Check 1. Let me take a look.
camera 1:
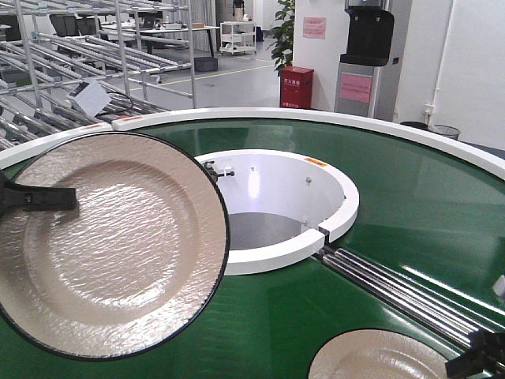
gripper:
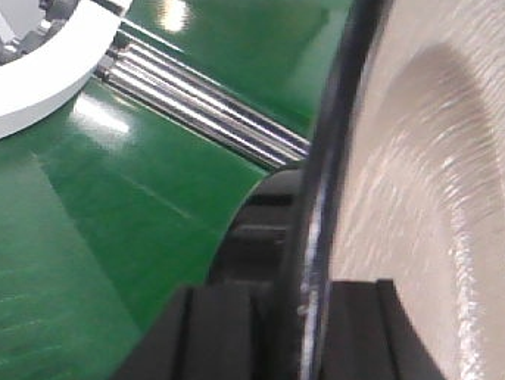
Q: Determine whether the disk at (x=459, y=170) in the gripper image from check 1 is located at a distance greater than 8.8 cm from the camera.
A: Yes
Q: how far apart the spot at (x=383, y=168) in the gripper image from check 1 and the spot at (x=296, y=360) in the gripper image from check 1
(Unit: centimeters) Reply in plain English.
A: 10 cm
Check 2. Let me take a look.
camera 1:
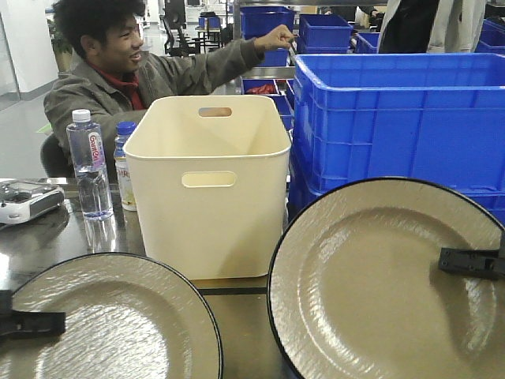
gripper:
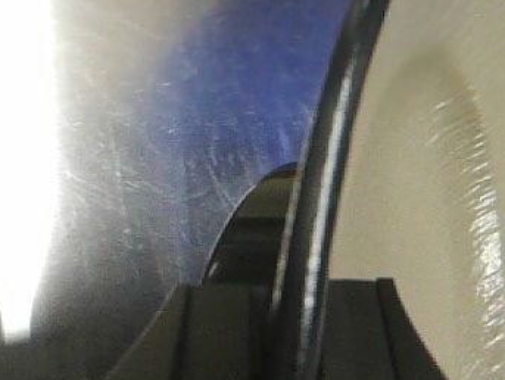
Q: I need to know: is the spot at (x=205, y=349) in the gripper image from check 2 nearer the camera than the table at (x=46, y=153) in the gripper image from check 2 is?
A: Yes
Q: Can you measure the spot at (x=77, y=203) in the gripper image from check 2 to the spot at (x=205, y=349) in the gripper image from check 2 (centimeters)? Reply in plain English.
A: My estimate is 18 cm.
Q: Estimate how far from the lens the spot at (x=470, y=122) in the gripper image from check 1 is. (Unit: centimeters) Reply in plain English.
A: The camera is 21 cm from the spot at (x=470, y=122) in the gripper image from check 1.
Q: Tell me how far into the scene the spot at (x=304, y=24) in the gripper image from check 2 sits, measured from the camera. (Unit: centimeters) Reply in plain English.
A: Close to 39 cm.
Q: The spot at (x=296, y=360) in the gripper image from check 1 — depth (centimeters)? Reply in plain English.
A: About 8 cm from the camera.
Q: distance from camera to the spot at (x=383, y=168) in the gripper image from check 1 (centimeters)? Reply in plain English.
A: The camera is 18 cm from the spot at (x=383, y=168) in the gripper image from check 1.
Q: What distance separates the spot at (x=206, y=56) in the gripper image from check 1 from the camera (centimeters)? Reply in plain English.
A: Looks like 79 cm.
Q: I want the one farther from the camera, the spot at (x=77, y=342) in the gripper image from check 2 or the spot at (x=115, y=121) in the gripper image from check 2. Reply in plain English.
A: The spot at (x=115, y=121) in the gripper image from check 2 is deeper.
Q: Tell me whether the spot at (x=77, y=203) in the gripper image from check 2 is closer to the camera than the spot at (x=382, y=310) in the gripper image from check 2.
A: No
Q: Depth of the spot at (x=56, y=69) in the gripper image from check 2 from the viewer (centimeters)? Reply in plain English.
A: Approximately 28 cm.
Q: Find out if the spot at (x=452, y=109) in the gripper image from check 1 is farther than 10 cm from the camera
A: Yes
